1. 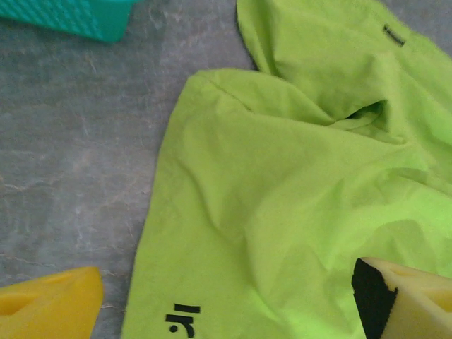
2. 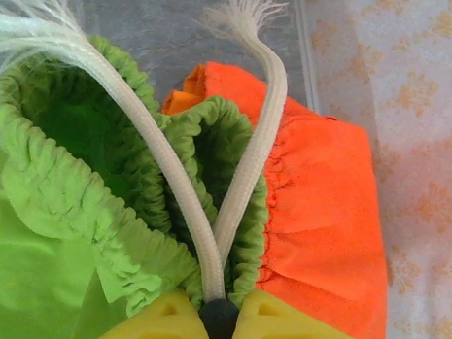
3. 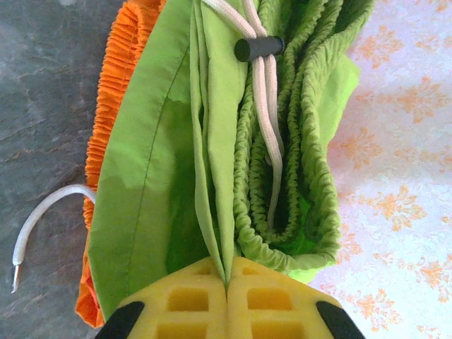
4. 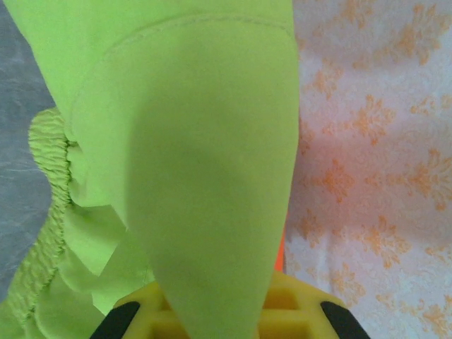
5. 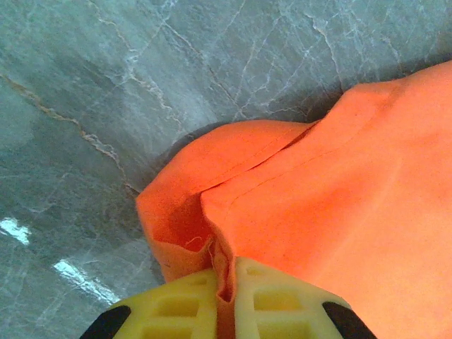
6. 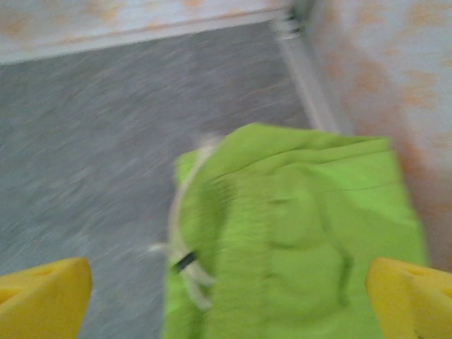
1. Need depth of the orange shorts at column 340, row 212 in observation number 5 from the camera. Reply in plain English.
The range from the camera to the orange shorts at column 340, row 212 in observation number 5 is 0.137m.
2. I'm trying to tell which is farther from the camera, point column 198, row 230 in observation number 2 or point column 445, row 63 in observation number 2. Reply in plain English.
Of point column 198, row 230 in observation number 2 and point column 445, row 63 in observation number 2, the one with the larger depth is point column 445, row 63 in observation number 2.
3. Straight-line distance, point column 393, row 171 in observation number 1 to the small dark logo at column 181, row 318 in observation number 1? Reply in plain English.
The vector from point column 393, row 171 in observation number 1 to the small dark logo at column 181, row 318 in observation number 1 has a length of 0.261m.
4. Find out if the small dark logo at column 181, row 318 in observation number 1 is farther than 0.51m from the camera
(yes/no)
no
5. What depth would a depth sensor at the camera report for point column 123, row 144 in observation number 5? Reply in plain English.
From the lens, point column 123, row 144 in observation number 5 is about 0.100m away.
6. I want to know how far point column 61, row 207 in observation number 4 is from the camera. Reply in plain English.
The photo places point column 61, row 207 in observation number 4 at a depth of 0.204m.
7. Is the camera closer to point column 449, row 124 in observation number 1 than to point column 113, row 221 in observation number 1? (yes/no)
no
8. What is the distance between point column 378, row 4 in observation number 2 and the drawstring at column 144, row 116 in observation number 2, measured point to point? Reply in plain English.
Taking depth into account, point column 378, row 4 in observation number 2 and the drawstring at column 144, row 116 in observation number 2 are 0.529m apart.
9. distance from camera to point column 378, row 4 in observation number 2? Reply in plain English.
Point column 378, row 4 in observation number 2 lies at roughly 0.517m from the camera.
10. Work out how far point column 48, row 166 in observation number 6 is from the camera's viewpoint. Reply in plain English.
Looking through the camera, point column 48, row 166 in observation number 6 is about 0.377m away.
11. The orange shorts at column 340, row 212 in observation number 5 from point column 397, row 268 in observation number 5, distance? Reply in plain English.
The actual distance between the orange shorts at column 340, row 212 in observation number 5 and point column 397, row 268 in observation number 5 is close to 0.086m.
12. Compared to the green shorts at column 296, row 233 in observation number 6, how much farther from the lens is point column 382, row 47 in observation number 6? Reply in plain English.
The additional distance from the camera to point column 382, row 47 in observation number 6, beyond the green shorts at column 296, row 233 in observation number 6, is 0.105m.
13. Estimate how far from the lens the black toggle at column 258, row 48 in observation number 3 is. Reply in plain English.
The photo places the black toggle at column 258, row 48 in observation number 3 at a depth of 0.108m.
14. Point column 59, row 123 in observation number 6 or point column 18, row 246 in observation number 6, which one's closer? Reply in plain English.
Comparing point column 18, row 246 in observation number 6 with point column 59, row 123 in observation number 6, the nearer to the camera is point column 18, row 246 in observation number 6.
